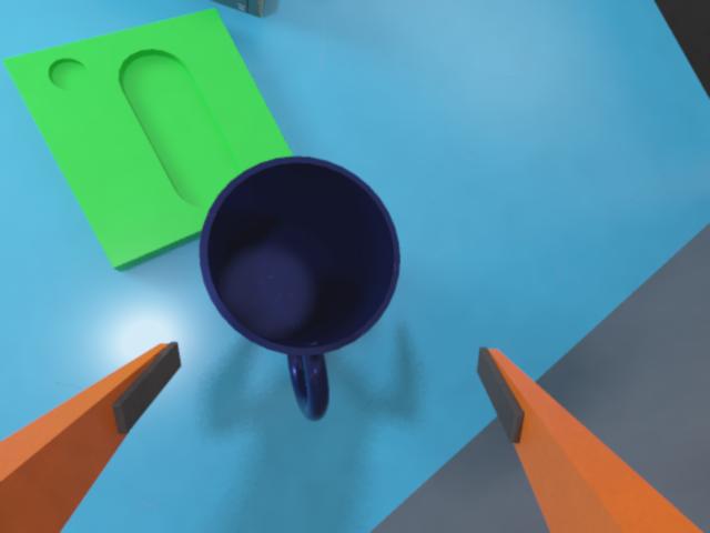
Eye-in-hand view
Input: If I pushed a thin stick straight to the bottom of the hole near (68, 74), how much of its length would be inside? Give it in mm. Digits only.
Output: 4
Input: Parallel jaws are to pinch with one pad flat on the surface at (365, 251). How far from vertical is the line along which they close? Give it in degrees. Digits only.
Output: 90
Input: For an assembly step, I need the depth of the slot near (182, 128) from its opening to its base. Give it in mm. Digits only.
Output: 6
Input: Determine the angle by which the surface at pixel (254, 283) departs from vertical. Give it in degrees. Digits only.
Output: 90
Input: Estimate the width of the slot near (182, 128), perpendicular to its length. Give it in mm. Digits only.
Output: 42
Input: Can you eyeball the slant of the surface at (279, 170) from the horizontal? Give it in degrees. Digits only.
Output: 90
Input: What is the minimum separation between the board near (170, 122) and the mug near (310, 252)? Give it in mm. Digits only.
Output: 6
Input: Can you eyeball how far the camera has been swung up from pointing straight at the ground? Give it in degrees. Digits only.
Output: 19
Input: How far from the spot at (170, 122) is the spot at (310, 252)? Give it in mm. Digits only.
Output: 121
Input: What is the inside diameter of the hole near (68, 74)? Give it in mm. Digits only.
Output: 21
